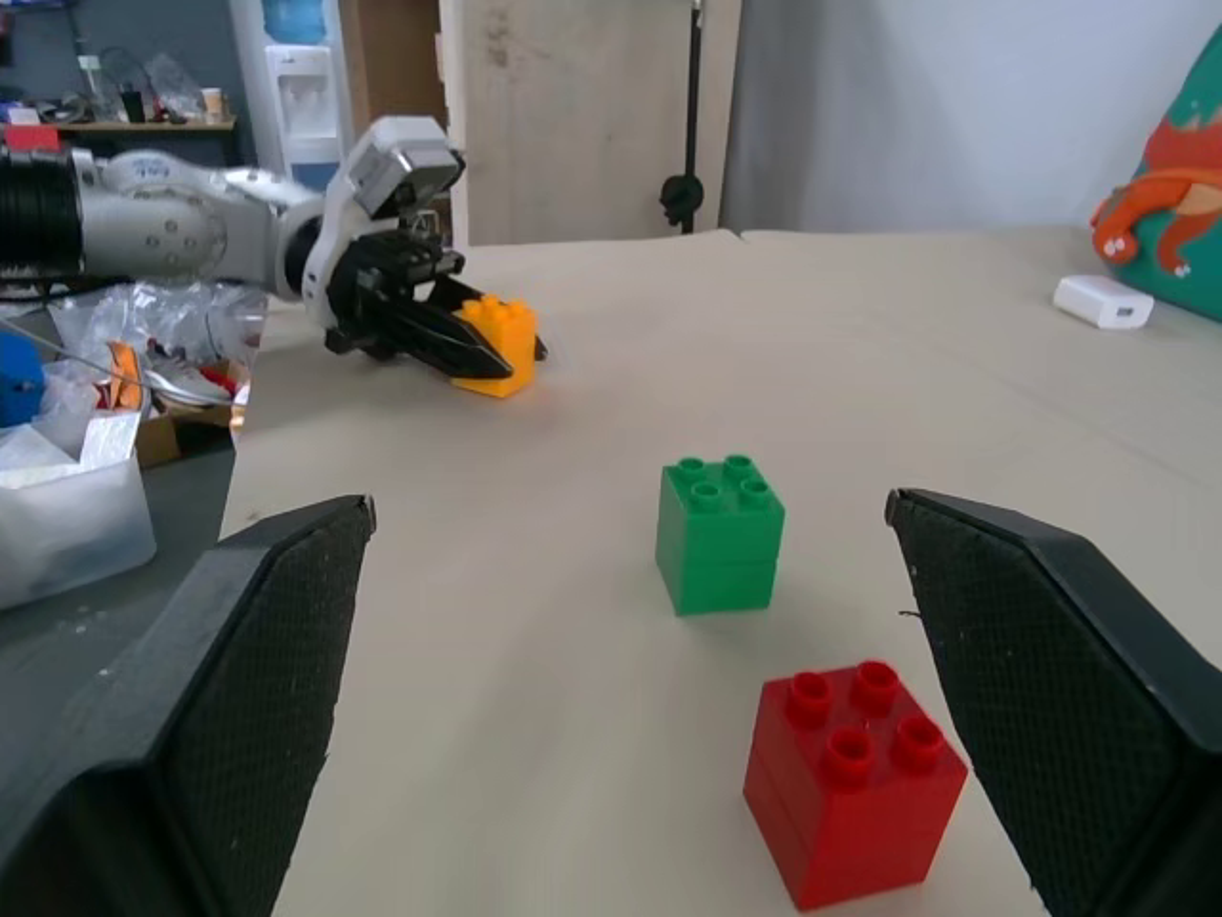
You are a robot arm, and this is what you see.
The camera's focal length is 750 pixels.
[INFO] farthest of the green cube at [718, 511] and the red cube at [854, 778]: The green cube.
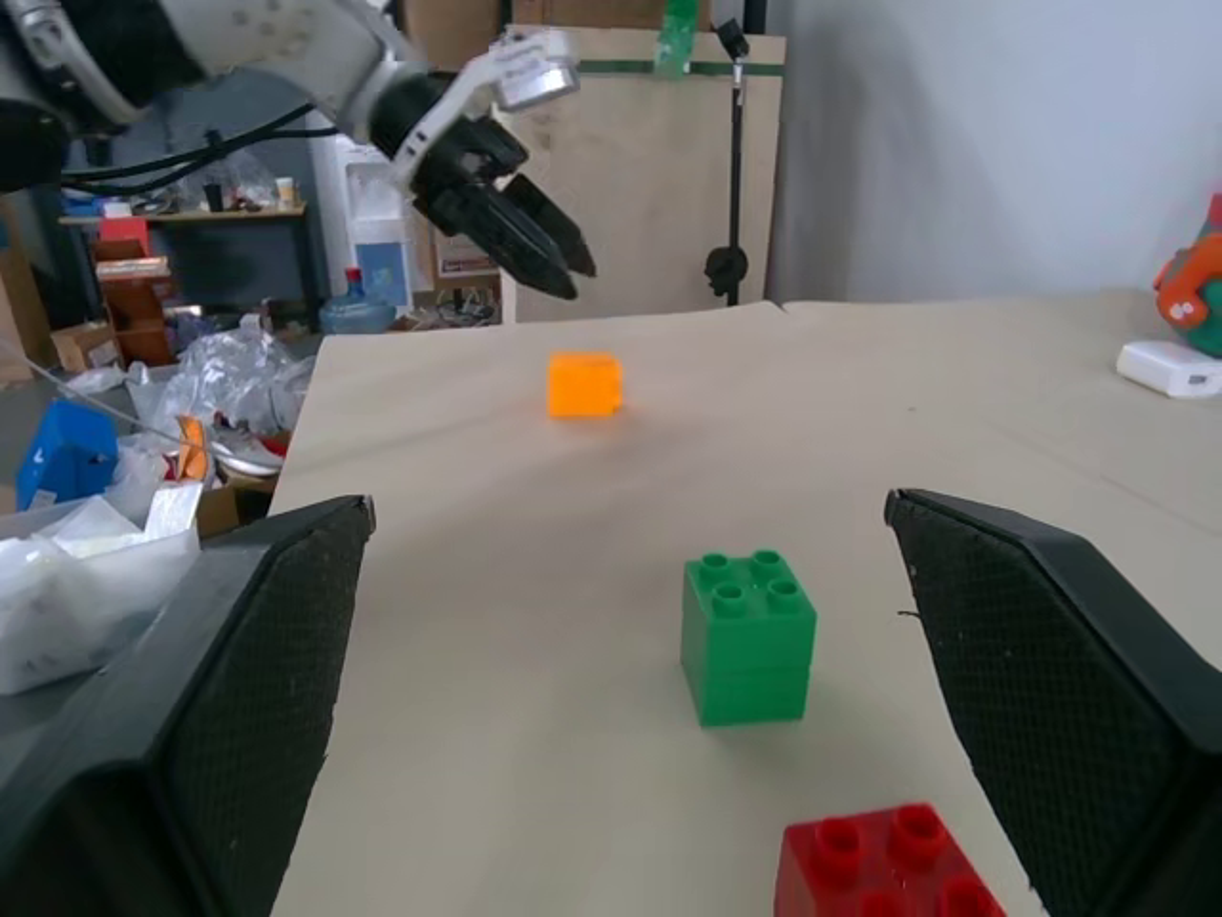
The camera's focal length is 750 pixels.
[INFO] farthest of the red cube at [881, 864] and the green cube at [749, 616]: The green cube.
